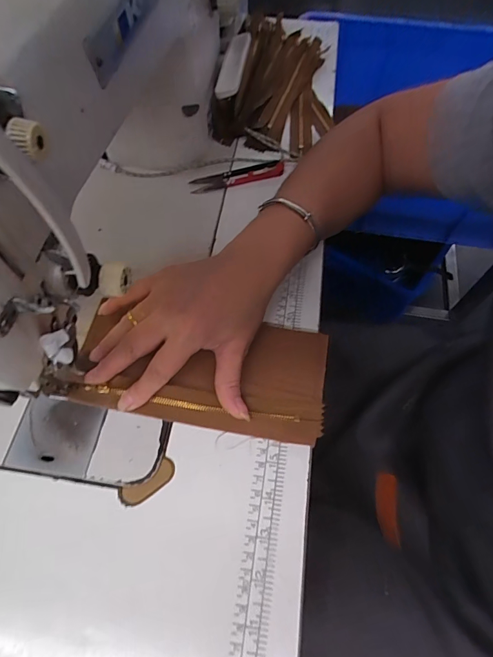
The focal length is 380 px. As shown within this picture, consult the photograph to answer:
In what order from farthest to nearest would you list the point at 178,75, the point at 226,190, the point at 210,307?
the point at 226,190
the point at 178,75
the point at 210,307

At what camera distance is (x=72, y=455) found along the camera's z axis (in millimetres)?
292

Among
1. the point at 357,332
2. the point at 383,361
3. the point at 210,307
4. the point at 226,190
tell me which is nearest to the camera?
the point at 210,307

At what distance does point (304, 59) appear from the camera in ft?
1.65

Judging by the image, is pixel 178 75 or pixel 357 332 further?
pixel 357 332

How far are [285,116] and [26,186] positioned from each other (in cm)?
41.6

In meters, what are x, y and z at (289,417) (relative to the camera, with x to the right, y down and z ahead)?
(0.034, 0.071, 0.302)

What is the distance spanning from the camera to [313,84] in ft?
1.64

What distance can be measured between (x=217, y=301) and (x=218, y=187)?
193 mm

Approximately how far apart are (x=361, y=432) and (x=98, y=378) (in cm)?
29.8

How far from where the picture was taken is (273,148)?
0.44m

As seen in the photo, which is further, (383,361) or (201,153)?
(383,361)

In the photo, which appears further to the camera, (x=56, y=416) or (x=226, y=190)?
(x=226, y=190)

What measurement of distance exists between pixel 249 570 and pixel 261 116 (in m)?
0.46

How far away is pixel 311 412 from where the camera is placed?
0.30 metres

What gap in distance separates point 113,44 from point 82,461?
277 mm

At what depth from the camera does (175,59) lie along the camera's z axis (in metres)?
0.30

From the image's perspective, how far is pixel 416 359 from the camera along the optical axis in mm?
487

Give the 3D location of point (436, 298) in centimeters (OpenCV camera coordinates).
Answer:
(51.3, -8.1, 103.2)

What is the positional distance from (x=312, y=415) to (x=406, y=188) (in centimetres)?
22.8

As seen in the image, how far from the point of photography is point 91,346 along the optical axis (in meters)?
0.33

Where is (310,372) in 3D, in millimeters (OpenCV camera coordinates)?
(54, 37, 322)

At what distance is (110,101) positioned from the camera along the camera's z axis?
221 millimetres
